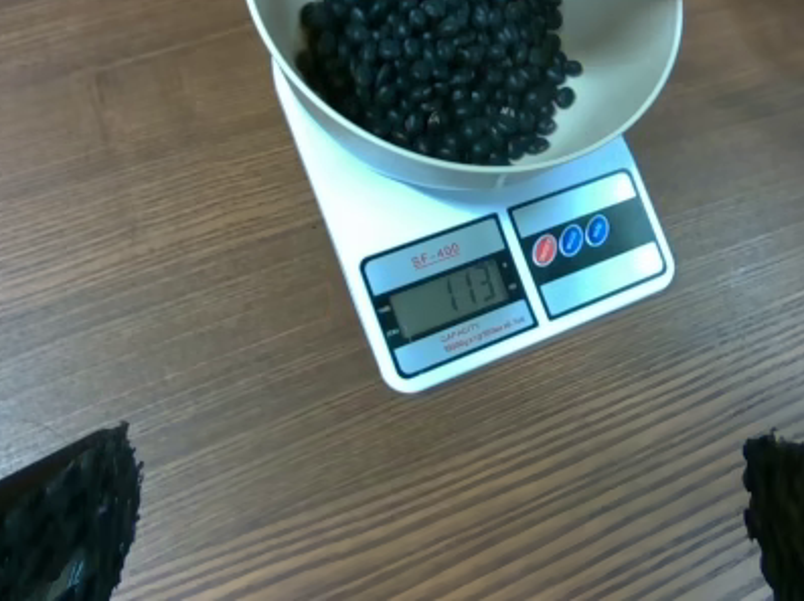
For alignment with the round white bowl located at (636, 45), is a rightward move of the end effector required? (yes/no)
Yes.
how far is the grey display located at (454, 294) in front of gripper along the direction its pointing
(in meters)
Roughly 0.182 meters.
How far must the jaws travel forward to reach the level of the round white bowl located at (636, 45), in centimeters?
Roughly 21.1 centimeters.
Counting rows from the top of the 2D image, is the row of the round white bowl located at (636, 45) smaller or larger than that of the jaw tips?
Smaller.
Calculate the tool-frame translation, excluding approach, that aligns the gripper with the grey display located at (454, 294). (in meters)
0.001 meters to the left and 0.079 meters down.
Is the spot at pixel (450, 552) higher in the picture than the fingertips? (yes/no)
No.
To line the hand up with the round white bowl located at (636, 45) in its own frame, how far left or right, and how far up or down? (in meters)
0.075 meters to the right and 0.024 meters up.
